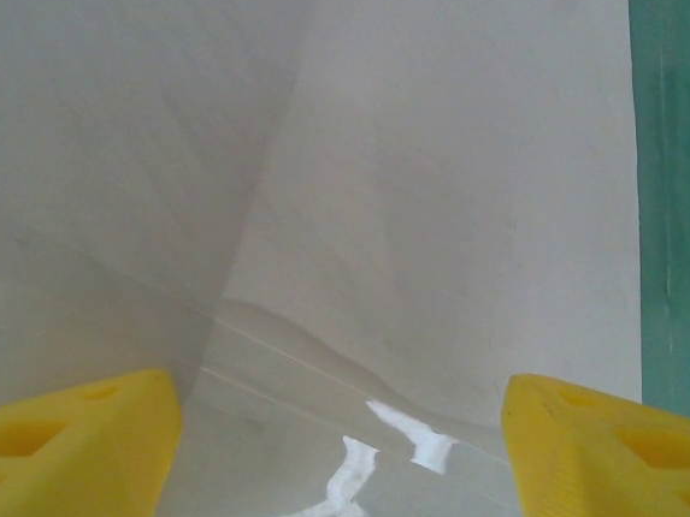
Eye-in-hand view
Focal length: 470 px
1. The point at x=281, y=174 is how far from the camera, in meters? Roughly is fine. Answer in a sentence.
The range from the camera to the point at x=281, y=174 is 0.10 m.
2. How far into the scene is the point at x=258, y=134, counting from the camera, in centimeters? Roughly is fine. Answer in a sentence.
The point at x=258, y=134 is at a depth of 10 cm.
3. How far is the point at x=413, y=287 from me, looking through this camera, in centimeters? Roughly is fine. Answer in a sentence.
Relative to the camera, the point at x=413, y=287 sits at a depth of 11 cm.
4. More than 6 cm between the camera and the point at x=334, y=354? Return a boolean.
True
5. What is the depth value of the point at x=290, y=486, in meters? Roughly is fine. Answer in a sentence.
In this image, the depth of the point at x=290, y=486 is roughly 0.10 m.
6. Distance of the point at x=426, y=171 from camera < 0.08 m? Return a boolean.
False
